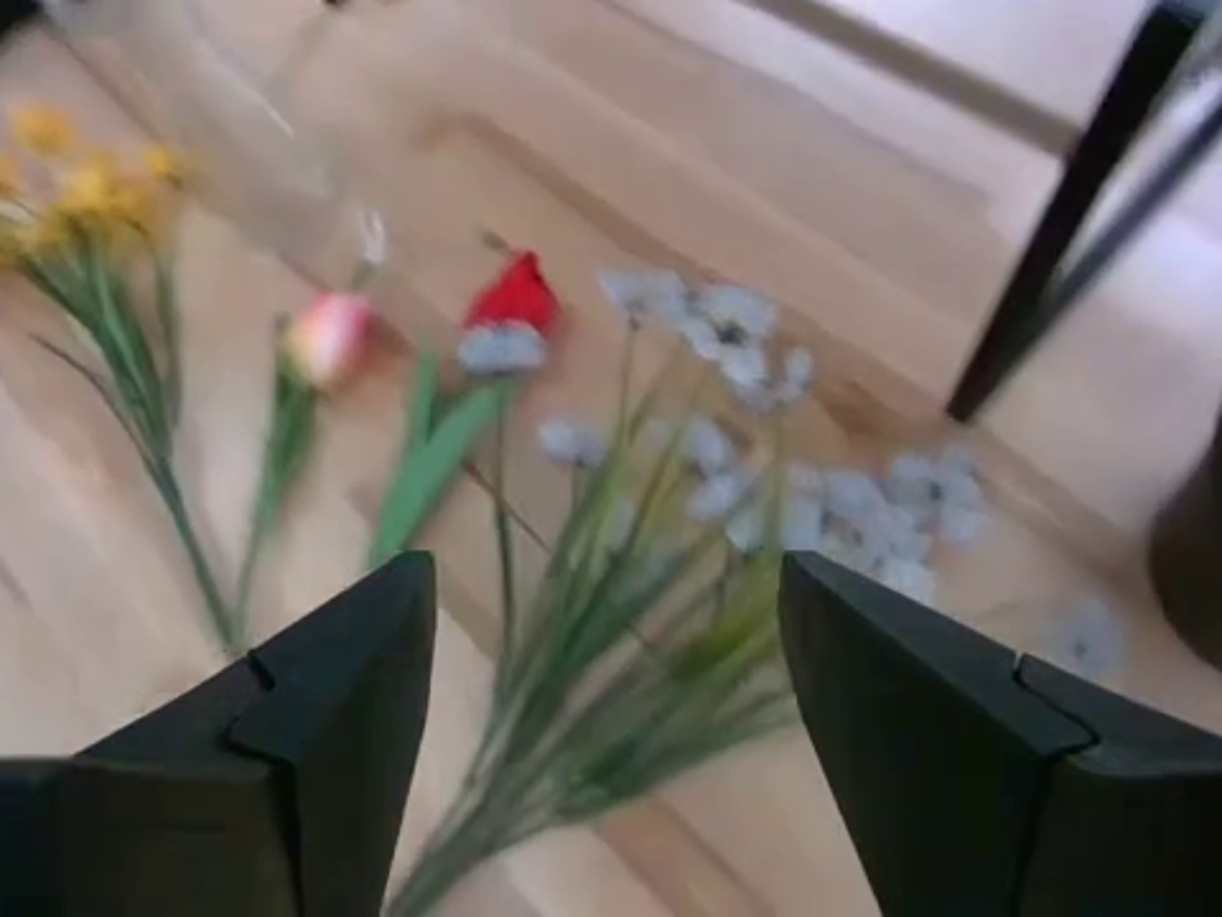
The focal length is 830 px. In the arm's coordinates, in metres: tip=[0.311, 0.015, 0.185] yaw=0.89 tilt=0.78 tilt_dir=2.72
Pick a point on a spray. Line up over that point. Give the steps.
Spray: at (714, 444)
Where the gripper would land: (722, 718)
Offset right in the picture: about 0.005 m
Offset up in the picture: about 0.104 m
Picture right, in the arm's axes = (cos(yaw), sin(yaw)) = (cos(0.89), sin(0.89)) = (0.629, 0.777)
Picture up, in the arm's axes = (-sin(yaw), cos(yaw)) = (-0.777, 0.629)
Move = offset right * picture right + offset up * picture up = 0.005 * (0.629, 0.777) + 0.104 * (-0.777, 0.629) = (-0.078, 0.069) m
New position = tip + move = (0.311, 0.015) + (-0.078, 0.069) = (0.233, 0.084) m
Distance to move = sqrt((-0.078)^2 + 0.069^2) = 0.104 m
Lined up before moving (within 0.02 m)? 0.104 >= 0.02, so no
